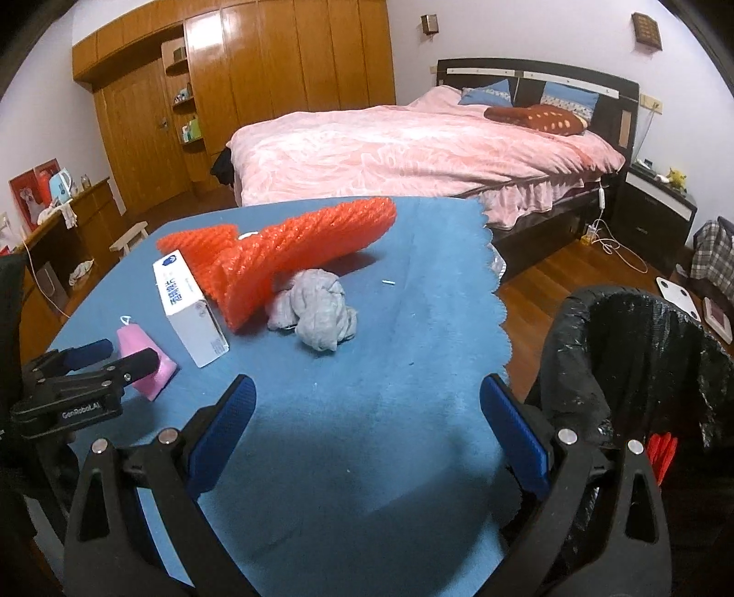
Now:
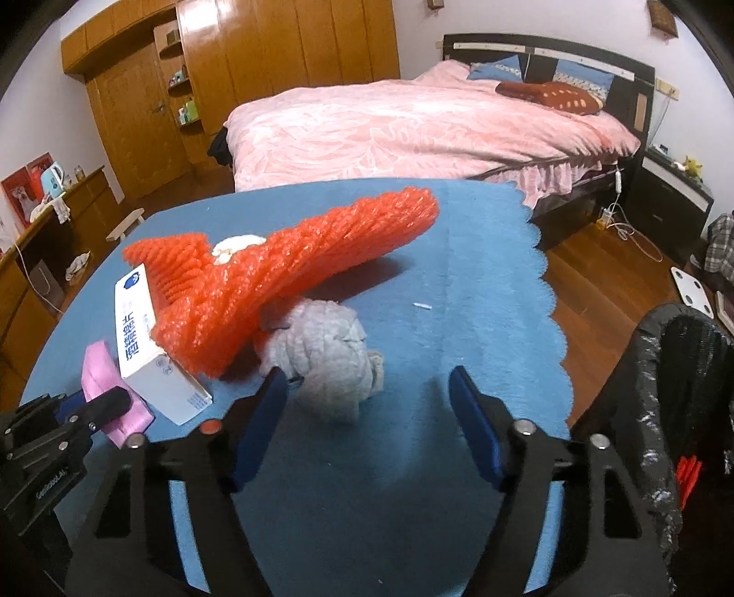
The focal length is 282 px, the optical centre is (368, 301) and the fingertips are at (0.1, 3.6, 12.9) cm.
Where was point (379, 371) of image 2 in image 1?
[353, 318]
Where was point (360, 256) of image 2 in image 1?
[342, 242]
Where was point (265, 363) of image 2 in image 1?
[274, 315]
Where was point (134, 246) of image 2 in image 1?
[168, 238]
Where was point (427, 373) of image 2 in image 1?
[388, 324]
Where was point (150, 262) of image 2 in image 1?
[184, 247]
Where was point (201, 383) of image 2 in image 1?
[222, 332]
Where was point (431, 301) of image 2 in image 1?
[395, 279]
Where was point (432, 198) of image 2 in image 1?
[392, 203]
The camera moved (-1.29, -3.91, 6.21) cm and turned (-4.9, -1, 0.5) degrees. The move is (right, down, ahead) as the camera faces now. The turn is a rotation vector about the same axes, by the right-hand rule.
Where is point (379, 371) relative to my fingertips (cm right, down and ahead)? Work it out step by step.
In image 1: (353, 318)
Lens distortion: small
With the camera's turn undone = (353, 318) rotated by (4.9, 1, -0.5) degrees = (358, 294)
Shift in y = 294 - 371 = -77 px
Pixels from centre = 294 - 301 = -7 px
Depth = (focal length · move down - pixels from centre · move ahead) / shift = (282 · (-3.91) - (-7) · 6.21) / (-77) = (-1102.62 - (-43.47)) / (-77) = -1059.15 / (-77) = 13.8 cm
Right of the camera = (x - centre x) · depth / focal length = (379 - 368) · 13.8 / 282 = 0.5 cm
Down from the camera = (y - centre y) · depth / focal length = (371 - 301) · 13.8 / 282 = 3.4 cm
From the fingertips = (right, down, depth) - fingertips = (0.5, 3.4, 13.8) - (0.1, 3.6, 12.9) = (0.4, -0.2, 0.9) cm
Is that point where the fingertips would close? maybe
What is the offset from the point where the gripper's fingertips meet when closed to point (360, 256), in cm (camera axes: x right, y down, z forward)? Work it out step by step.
In image 1: (342, 242)
Lens distortion: small
With the camera's turn undone = (342, 242) rotated by (4.9, 1, -0.5) degrees = (346, 217)
Shift in y = 217 - 256 = -39 px
Pixels from centre = 217 - 301 = -84 px
Depth = (focal length · move down - pixels from centre · move ahead) / shift = (282 · (-3.91) - (-84) · 6.21) / (-39) = (-1102.62 - (-521.64)) / (-39) = -580.98 / (-39) = 14.9 cm
Right of the camera = (x - centre x) · depth / focal length = (360 - 368) · 14.9 / 282 = -0.4 cm
Down from the camera = (y - centre y) · depth / focal length = (256 - 301) · 14.9 / 282 = -2.4 cm
From the fingertips = (right, down, depth) - fingertips = (-0.4, -2.4, 14.9) - (0.1, 3.6, 12.9) = (-0.5, -6.0, 2.0) cm
Is that point where the fingertips would close? no
